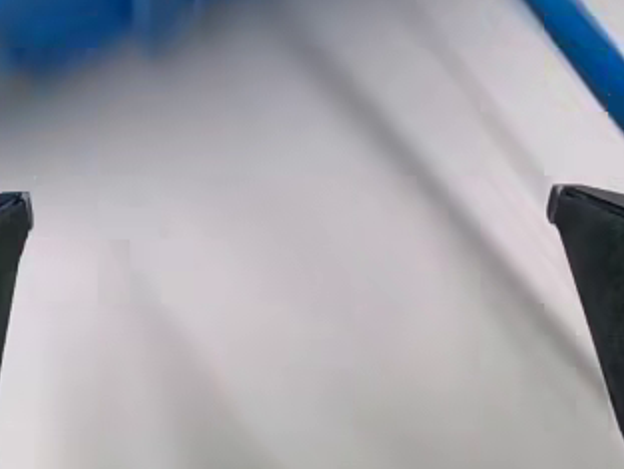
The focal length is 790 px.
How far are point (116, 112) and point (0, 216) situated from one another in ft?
0.34

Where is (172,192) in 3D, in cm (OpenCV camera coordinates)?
(-3.3, -1.0, 18.6)

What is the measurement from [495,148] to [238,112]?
6.7cm

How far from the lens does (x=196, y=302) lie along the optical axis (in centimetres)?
17.9

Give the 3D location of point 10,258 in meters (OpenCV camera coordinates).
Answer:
(-0.037, 0.003, 0.094)

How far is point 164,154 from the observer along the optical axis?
7.41 inches

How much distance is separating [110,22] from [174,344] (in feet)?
0.25

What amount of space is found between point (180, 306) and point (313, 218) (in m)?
0.04

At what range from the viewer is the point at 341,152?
19.9cm

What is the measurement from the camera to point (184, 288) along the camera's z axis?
179mm

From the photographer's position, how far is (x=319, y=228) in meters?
0.19

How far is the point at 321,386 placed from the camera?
0.586 ft

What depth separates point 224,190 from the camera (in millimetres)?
189

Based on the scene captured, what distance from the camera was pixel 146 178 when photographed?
18.5cm

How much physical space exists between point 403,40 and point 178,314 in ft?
0.31

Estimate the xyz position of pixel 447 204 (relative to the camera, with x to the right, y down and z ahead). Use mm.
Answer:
(33, -8, 201)

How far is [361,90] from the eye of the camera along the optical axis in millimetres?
205

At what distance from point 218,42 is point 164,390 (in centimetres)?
8.8
